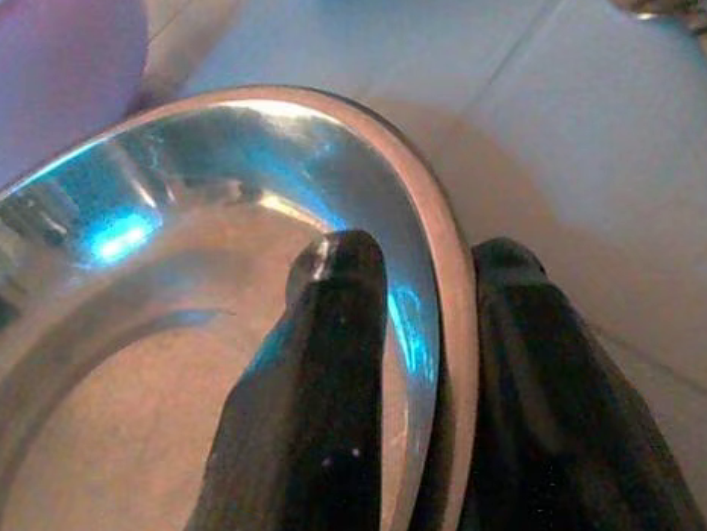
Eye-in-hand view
### Compute the depth difference, the point at (82, 319) minus the point at (439, 521). Reply in plain English.
The point at (82, 319) sits 11.1 centimeters further back.

### what's the real distance the point at (82, 319) to the point at (190, 333)
Reply in plain English.
About 3.9 centimeters, straight-line.

### Roughly how far is the point at (232, 404) from the point at (452, 389) in the actual scene? Reply in plain English.
The distance is about 2.6 centimeters.

### what depth is the point at (305, 25) at
Reply in plain English.
Roughly 22.3 centimeters.

### Farther one, the point at (232, 404) or the point at (114, 202)? Reply in plain English.
I'd go with the point at (114, 202).

